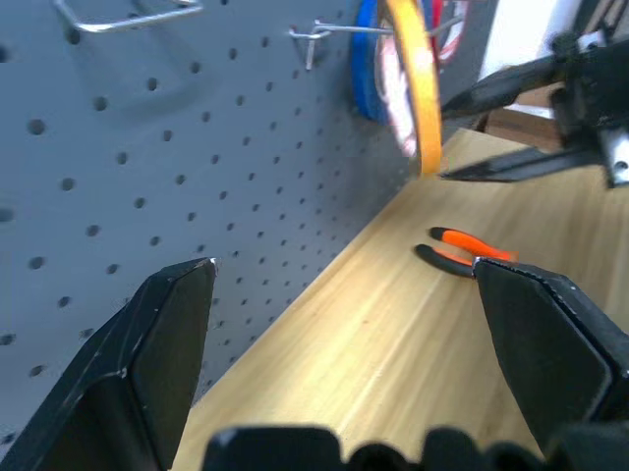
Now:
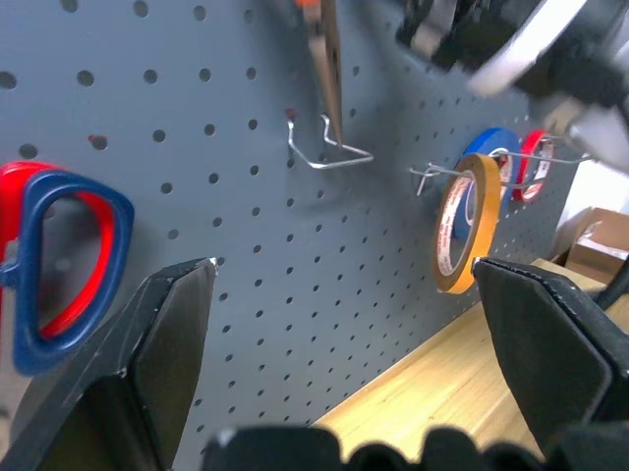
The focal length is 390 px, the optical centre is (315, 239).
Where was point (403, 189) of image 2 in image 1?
[286, 63]
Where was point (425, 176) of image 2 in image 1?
[311, 39]
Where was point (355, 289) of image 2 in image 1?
[250, 205]
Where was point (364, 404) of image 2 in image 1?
[292, 325]
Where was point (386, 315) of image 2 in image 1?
[300, 225]
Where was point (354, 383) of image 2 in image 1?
[278, 305]
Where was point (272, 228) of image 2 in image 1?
[86, 149]
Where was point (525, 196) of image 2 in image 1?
[441, 56]
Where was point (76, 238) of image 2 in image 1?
out of view
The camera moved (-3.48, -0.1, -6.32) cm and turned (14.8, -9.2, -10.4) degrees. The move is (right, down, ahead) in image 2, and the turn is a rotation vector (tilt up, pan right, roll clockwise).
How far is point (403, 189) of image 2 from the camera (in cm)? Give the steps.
Match in image 1: (286, 63)
Lens distortion: small
Without the rotation = (286, 63) rotated by (-14.8, 9.2, 10.4) degrees = (370, 176)
Disparity in x = 370 − 403 = -33 px
Pixels from centre = 370 − 315 = 55 px
Depth = (focal length × move right − pixels from centre × move ahead) / disparity = (390 × (-3.48) − 55 × (-6.32)) / (-33) = (-1357.2 − (-347.6)) / (-33) = -1009.6 / (-33) = 30.6 cm
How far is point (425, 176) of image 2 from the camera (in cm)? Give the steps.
Match in image 1: (311, 39)
Lens distortion: small
Without the rotation = (311, 39) rotated by (-14.8, 9.2, 10.4) degrees = (397, 159)
Disparity in x = 397 − 425 = -28 px
Pixels from centre = 397 − 315 = 82 px
Depth = (focal length × move right − pixels from centre × move ahead) / disparity = (390 × (-3.48) − 82 × (-6.32)) / (-28) = (-1357.2 − (-518.24)) / (-28) = -838.96 / (-28) = 30.0 cm
